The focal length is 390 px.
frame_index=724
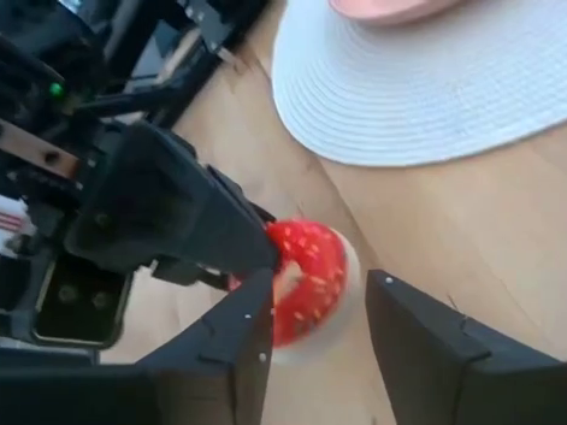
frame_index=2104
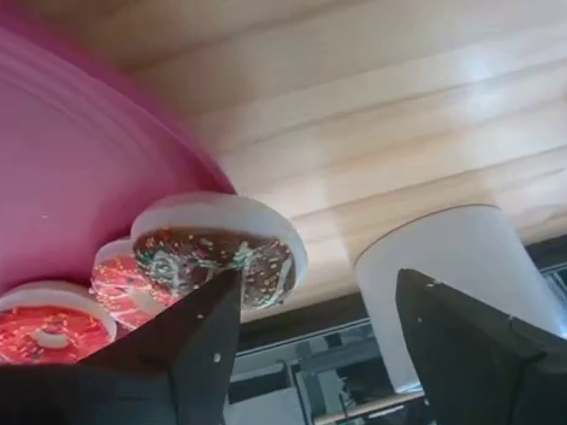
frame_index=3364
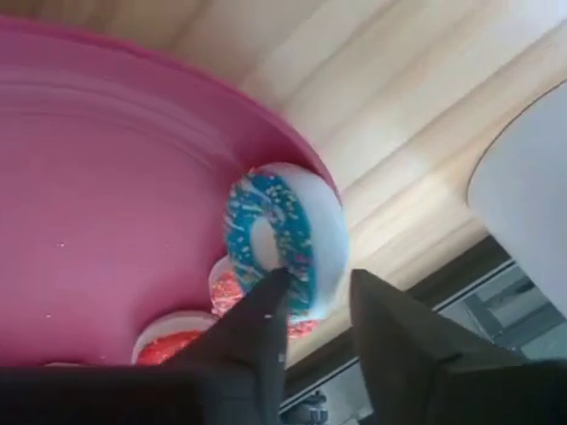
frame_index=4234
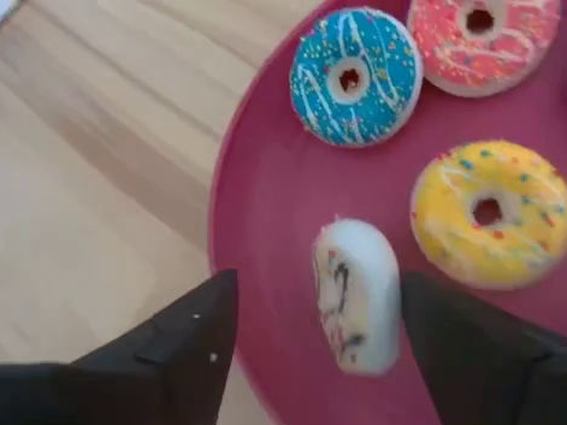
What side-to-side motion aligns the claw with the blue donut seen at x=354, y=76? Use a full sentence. For the fingers to line up with the blue donut seen at x=354, y=76, the hand should shift 1.4cm right.
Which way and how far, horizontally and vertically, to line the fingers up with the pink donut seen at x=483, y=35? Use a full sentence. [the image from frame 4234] Aligning the claw with the pink donut seen at x=483, y=35 in the gripper frame takes 5.4cm right and 6.8cm up.
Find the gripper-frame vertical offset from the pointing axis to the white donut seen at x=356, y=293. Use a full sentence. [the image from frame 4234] According to the wrist camera, the white donut seen at x=356, y=293 sits relative to the claw's center line at 0.4cm down.
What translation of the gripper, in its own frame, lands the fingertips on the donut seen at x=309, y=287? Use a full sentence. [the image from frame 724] Using the gripper's own axes, the move from the fingertips to the donut seen at x=309, y=287 is 0.3cm left, 1.0cm down and 1.6cm forward.
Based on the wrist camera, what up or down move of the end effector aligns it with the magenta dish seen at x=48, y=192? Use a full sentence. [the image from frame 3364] On the wrist cam picture, the magenta dish seen at x=48, y=192 is away from where the fingers aim, vertically, by 2.5cm up.
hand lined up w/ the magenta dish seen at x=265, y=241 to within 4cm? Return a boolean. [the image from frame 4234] True
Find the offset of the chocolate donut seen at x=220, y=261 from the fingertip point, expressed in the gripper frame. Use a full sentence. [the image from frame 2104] I can touch the chocolate donut seen at x=220, y=261 with my fingertips by moving 2.8cm left, 0.9cm up and 0.3cm back.
